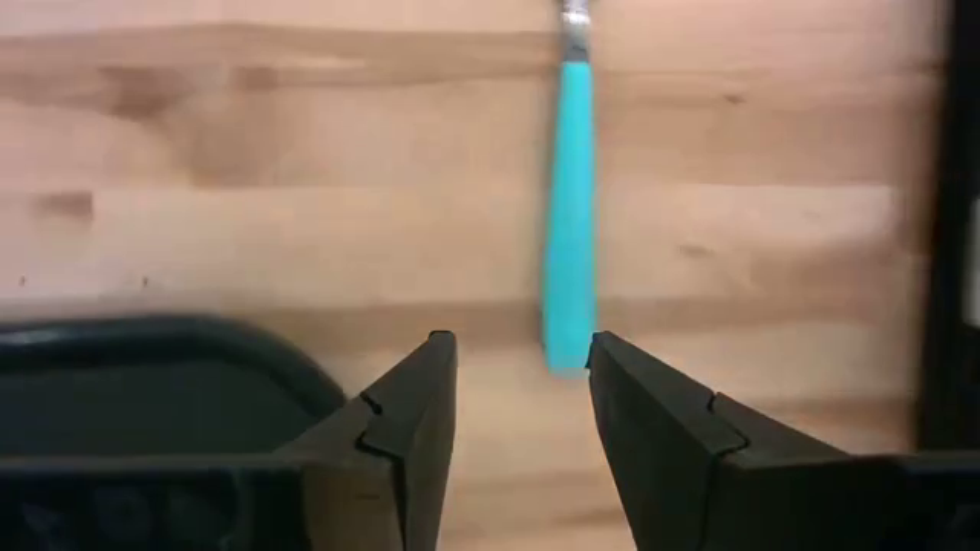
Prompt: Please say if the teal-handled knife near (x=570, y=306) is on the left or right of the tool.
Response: Right, as far as I can tell.

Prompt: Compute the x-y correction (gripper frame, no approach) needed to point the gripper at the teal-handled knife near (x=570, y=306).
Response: It's 20 mm to the right and 22 mm down.

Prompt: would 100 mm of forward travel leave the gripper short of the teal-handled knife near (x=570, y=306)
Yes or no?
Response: no

